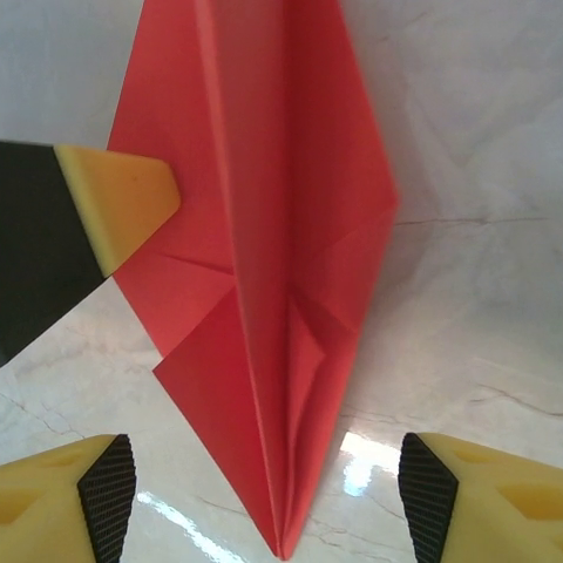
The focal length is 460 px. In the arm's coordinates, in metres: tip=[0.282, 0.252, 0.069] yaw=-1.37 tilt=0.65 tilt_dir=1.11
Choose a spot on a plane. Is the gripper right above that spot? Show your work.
Plane: pixel (264, 235)
Going straight down, the gripper lands at: (362, 383)
Offset right in the image ≈ -0.019 m
Offset up in the image ≈ 0.046 m
Image right, in the arm's axes = (cos(yaw), sin(yaw)) = (cos(-1.37), sin(-1.37)) = (0.199, -0.980)
Image up, in the arm's axes = (-sin(yaw), cos(yaw)) = (0.980, 0.199)
Move = offset right × image right + offset up × image up = -0.019 × (0.199, -0.980) + 0.046 × (0.980, 0.199) = (0.041, 0.028) m
New position = tip + move = (0.282, 0.252) + (0.041, 0.028) = (0.323, 0.280) m
Length of the move = √(0.041² + 0.028²) = 0.050 m
Lined up (within 0.02 m)? 0.050 ≥ 0.02, so no
